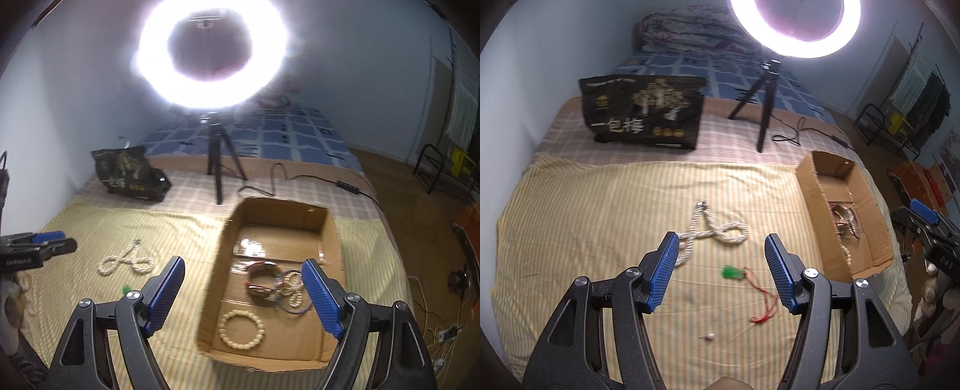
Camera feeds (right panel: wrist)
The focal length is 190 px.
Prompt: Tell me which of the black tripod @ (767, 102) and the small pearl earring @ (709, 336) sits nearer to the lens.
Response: the small pearl earring

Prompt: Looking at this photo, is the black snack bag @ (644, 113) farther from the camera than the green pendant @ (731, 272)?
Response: yes

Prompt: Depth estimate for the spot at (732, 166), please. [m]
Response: about 0.341 meters

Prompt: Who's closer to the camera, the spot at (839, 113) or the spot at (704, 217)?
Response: the spot at (704, 217)

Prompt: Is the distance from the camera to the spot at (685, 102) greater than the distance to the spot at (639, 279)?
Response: yes

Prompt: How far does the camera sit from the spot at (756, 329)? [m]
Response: about 0.193 meters

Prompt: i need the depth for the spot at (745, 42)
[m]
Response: about 0.800 meters

